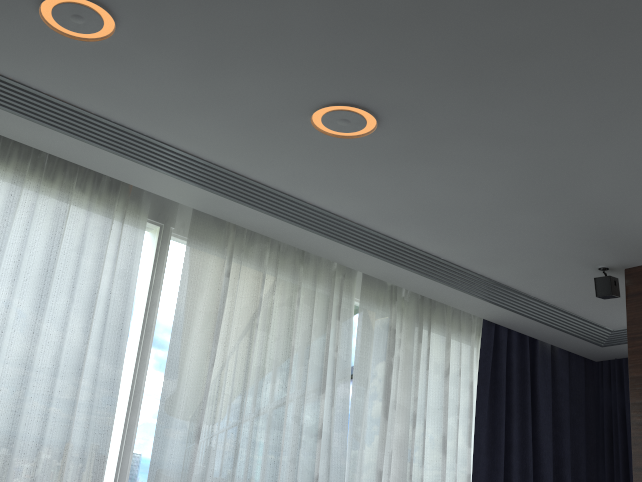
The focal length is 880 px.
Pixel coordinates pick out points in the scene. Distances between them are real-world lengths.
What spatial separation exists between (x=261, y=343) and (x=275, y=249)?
0.50 m

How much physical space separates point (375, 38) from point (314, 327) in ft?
7.17

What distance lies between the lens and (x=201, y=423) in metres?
3.99

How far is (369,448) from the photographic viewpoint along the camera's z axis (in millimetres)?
4686

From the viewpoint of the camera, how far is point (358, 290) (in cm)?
514

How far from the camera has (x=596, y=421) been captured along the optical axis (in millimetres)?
5926

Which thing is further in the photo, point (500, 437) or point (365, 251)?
point (500, 437)

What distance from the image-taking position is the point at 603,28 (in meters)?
2.63

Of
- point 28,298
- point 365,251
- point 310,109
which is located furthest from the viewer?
point 365,251

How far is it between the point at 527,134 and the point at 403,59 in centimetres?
65

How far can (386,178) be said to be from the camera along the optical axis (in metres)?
3.71

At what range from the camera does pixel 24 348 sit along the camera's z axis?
3634mm

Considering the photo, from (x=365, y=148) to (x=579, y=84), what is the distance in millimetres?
886

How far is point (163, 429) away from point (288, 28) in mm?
1998

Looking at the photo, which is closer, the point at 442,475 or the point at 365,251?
the point at 365,251

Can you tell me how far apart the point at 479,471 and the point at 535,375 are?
821 millimetres

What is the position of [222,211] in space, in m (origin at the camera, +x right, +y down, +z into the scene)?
(-0.47, -0.14, 4.23)

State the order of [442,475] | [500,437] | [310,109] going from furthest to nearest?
[500,437] → [442,475] → [310,109]

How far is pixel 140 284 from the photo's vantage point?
4.20 m

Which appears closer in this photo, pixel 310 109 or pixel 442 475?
pixel 310 109

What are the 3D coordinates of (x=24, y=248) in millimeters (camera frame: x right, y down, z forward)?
(-1273, 33, 3734)

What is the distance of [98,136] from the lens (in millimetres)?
3588

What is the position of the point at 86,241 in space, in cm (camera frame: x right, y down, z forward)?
(-106, 0, 395)
